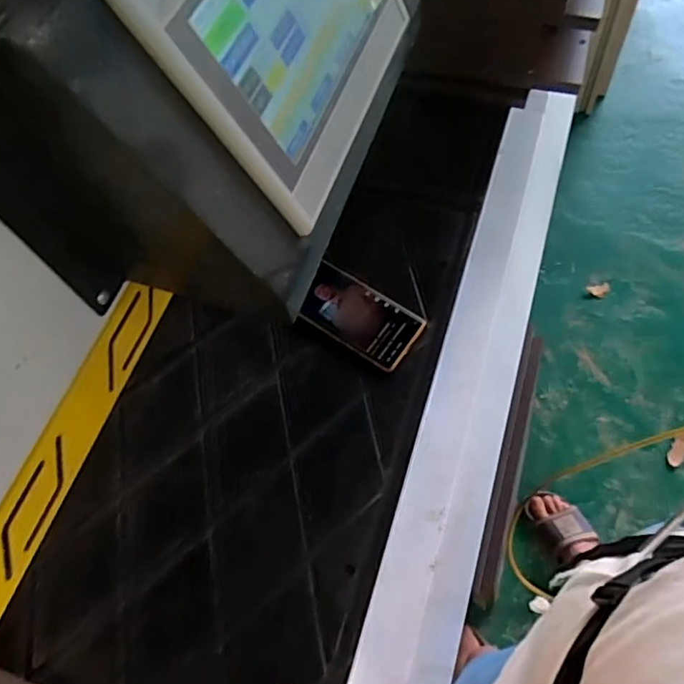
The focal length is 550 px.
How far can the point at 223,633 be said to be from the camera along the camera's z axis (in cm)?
53.7

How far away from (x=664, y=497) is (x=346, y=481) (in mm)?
1111

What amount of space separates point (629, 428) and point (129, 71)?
1.47m

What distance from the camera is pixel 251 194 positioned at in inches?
11.25

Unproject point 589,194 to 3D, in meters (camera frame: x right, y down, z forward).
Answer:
(0.807, -0.480, 1.764)

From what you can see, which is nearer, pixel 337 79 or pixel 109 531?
pixel 337 79

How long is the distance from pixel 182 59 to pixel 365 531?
1.490ft

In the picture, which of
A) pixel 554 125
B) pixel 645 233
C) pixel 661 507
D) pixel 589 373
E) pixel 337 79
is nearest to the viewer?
pixel 337 79

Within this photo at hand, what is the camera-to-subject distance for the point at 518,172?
0.82m

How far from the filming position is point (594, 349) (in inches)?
59.72

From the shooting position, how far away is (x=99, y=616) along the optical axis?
1.776 feet

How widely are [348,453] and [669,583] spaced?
321 mm

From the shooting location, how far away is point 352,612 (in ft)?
1.70

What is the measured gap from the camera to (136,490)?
0.59 meters

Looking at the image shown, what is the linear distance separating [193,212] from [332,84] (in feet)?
0.43

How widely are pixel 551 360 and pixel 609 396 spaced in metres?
0.17

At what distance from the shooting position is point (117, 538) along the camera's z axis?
1.883 ft

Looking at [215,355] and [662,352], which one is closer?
[215,355]

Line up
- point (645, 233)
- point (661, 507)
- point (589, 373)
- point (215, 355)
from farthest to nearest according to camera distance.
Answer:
point (645, 233)
point (589, 373)
point (661, 507)
point (215, 355)

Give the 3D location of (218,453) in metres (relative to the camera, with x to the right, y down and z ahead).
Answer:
(-0.131, 0.118, 0.601)

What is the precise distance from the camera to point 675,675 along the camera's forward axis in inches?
10.65

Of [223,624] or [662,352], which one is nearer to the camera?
[223,624]

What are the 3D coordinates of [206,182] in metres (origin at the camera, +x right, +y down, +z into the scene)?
(-0.064, -0.075, 0.259)
